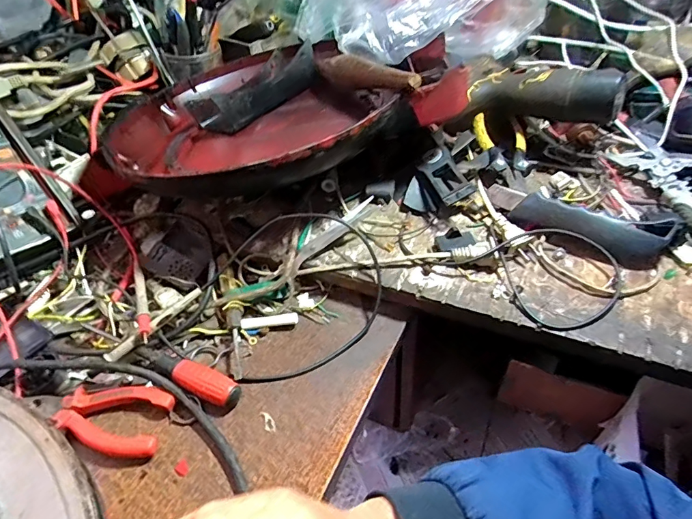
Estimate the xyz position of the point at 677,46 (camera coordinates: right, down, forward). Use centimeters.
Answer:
(37.6, -24.1, 50.6)

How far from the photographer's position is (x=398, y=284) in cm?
40.3

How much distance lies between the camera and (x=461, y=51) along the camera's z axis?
0.580 meters

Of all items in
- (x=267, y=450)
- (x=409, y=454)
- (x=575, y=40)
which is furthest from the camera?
(x=409, y=454)

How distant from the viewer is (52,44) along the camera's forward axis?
67.5 centimetres

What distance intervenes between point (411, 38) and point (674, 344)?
37.2 cm

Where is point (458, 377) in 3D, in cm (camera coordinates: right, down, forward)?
(29.7, 31.1, 117.3)

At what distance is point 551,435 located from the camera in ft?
3.545

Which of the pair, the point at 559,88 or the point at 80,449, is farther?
the point at 559,88

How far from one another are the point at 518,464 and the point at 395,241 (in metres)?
0.216

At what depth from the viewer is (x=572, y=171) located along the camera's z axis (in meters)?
0.483

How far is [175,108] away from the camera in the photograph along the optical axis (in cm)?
59.2

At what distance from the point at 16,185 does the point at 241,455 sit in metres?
0.375

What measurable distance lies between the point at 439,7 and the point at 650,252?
0.319m

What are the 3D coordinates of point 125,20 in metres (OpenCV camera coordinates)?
(-0.319, -0.346, 0.646)

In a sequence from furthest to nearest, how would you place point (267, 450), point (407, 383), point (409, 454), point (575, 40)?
point (409, 454) > point (407, 383) > point (575, 40) > point (267, 450)

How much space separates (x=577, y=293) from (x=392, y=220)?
182mm

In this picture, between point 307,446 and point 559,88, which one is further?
point 559,88

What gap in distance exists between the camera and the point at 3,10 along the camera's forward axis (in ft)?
2.132

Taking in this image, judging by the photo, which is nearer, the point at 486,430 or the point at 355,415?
the point at 355,415

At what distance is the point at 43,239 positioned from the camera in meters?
0.458

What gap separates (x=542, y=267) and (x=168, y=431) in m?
0.346

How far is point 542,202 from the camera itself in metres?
0.415
